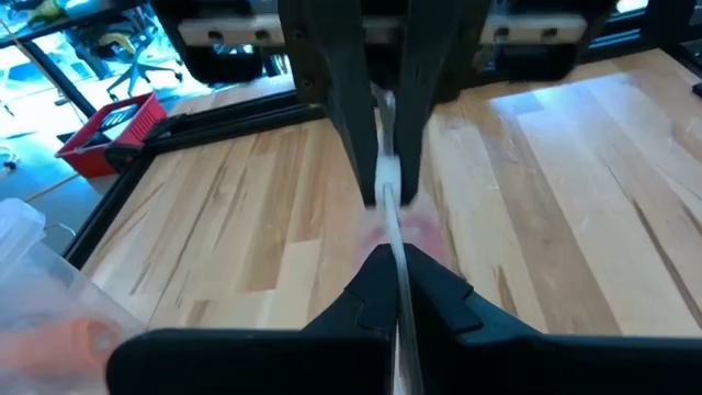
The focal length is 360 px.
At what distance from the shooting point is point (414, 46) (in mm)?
129

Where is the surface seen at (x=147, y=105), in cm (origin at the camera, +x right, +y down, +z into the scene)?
(-137.6, -63.6, 234.7)

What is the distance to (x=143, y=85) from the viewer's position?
307.3 centimetres

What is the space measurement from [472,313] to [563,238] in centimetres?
27.5

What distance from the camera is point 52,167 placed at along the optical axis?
252.0 centimetres

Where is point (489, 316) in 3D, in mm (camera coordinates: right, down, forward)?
(24, 20, 63)

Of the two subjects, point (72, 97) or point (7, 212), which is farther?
point (72, 97)

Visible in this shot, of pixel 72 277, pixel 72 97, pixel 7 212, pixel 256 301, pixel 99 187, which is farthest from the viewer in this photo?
pixel 72 97

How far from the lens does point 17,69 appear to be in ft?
10.556

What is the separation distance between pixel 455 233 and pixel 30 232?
0.324 meters

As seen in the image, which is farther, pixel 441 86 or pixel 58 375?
pixel 58 375

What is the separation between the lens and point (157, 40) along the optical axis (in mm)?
2959

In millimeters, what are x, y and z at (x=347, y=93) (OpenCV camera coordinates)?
(-2, -38, 125)

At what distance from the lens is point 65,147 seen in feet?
7.064

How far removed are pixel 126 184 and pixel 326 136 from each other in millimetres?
315

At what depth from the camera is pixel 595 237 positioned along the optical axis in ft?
0.936

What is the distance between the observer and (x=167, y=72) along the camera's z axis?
3043 millimetres

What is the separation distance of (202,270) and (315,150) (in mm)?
203

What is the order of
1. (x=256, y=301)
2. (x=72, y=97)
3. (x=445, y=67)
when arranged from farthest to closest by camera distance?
(x=72, y=97) > (x=256, y=301) > (x=445, y=67)

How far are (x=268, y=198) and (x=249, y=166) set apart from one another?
0.084 meters

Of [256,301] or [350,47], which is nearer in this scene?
[350,47]

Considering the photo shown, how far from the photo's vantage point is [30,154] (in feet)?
9.239

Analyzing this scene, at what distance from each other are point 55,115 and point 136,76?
0.929m
